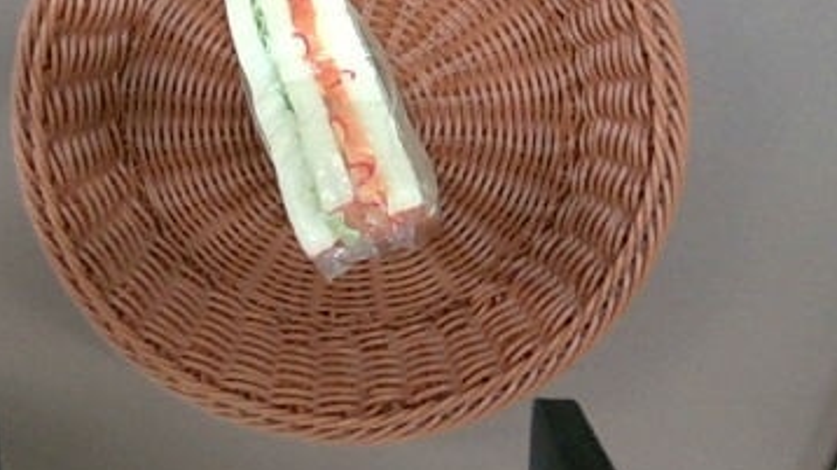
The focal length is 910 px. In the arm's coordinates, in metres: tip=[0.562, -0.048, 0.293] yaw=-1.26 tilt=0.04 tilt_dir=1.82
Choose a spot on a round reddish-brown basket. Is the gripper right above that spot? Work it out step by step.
Round reddish-brown basket: at (146, 298)
Spot straight below the gripper: (319, 197)
Gap right in the image ≈ -0.087 m
Gap up in the image ≈ -0.072 m
Image right, in the arm's axes = (cos(yaw), sin(yaw)) = (cos(-1.26), sin(-1.26)) = (0.306, -0.952)
Image up, in the arm's axes = (-sin(yaw), cos(yaw)) = (0.952, 0.306)
Move = gap right * image right + gap up * image up = -0.087 * (0.306, -0.952) + (-0.072) * (0.952, 0.306) = (-0.095, 0.061) m
Goal = tip + move = (0.562, -0.048) + (-0.095, 0.061) = (0.467, 0.013) m
Distance to move = sqrt((-0.095)^2 + 0.061^2) = 0.113 m
Lined up (within 0.02 m)? 0.113 >= 0.02, so no
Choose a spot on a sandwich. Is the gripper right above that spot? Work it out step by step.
Sandwich: at (328, 106)
Spot straight below the gripper: (319, 197)
Gap right in the image ≈ 0.003 m
Gap up in the image ≈ 0.028 m
Image right, in the arm's axes = (cos(yaw), sin(yaw)) = (cos(-1.26), sin(-1.26)) = (0.306, -0.952)
Image up, in the arm's axes = (-sin(yaw), cos(yaw)) = (0.952, 0.306)
Move = gap right * image right + gap up * image up = 0.003 * (0.306, -0.952) + 0.028 * (0.952, 0.306) = (0.028, 0.006) m
Goal = tip + move = (0.562, -0.048) + (0.028, 0.006) = (0.590, -0.042) m
Distance to move = sqrt(0.028^2 + 0.006^2) = 0.029 m
Lined up (within 0.02 m)? 0.029 >= 0.02, so no
